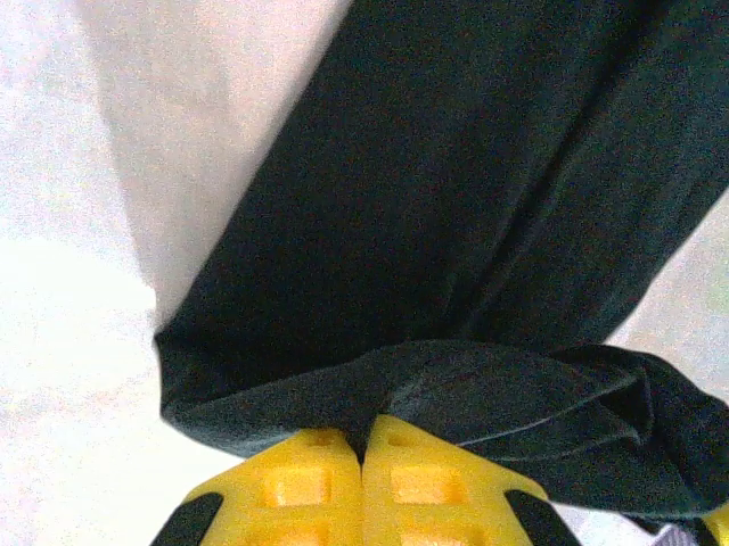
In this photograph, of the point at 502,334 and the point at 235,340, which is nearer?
the point at 235,340

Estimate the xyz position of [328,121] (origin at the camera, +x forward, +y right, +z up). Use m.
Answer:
(0.145, -0.010, 0.050)

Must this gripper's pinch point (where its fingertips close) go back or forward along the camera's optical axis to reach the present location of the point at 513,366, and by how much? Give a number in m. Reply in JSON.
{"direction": "forward", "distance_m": 0.043}

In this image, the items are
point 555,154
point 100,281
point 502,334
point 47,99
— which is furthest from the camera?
point 502,334

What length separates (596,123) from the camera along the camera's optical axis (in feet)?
0.614

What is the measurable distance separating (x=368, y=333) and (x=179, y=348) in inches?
2.89

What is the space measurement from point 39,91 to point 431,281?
144 millimetres

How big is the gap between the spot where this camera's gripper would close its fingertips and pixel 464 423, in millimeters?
47

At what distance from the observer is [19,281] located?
137 mm

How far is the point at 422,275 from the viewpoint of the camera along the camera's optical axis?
18.4cm

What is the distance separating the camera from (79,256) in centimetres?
14.0

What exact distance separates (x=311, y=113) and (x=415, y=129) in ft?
0.121

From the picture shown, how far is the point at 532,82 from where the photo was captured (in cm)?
16.7

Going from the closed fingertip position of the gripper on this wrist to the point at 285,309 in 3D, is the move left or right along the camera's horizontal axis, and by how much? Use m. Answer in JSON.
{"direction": "left", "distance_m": 0.028}

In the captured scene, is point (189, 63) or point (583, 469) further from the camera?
point (583, 469)

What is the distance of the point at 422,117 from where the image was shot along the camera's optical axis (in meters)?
0.155

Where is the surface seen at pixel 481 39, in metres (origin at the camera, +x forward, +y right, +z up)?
(0.151, 0.042, 0.080)

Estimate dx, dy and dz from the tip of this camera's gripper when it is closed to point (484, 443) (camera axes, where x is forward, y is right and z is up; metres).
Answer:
(0.043, 0.038, -0.016)

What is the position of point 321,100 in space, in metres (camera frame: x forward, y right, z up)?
(0.142, -0.012, 0.055)

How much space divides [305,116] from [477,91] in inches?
2.50

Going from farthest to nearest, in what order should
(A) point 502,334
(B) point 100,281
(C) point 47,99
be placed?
1. (A) point 502,334
2. (B) point 100,281
3. (C) point 47,99

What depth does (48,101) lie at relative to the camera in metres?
0.118

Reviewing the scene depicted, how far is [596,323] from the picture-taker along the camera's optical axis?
0.839 ft

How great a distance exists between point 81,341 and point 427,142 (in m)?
0.140

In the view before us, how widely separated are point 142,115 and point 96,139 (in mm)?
15

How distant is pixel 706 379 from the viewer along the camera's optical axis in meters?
0.382

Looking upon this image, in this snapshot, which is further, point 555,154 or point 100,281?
point 555,154
